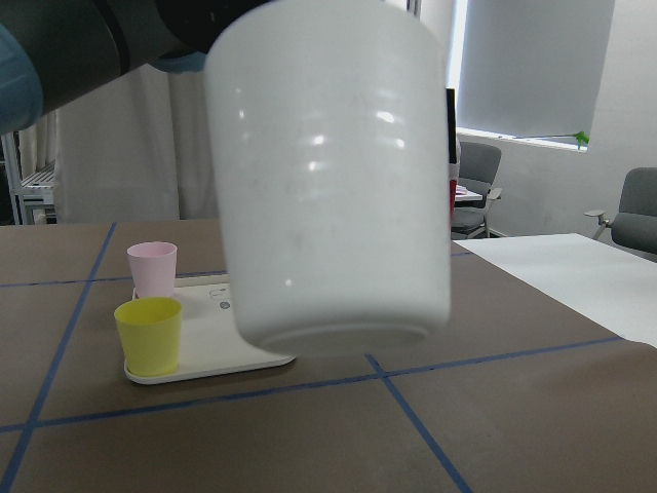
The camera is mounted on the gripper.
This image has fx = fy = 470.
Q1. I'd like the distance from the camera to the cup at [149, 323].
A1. 60.0 centimeters

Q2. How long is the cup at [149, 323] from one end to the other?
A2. 9.6 centimeters

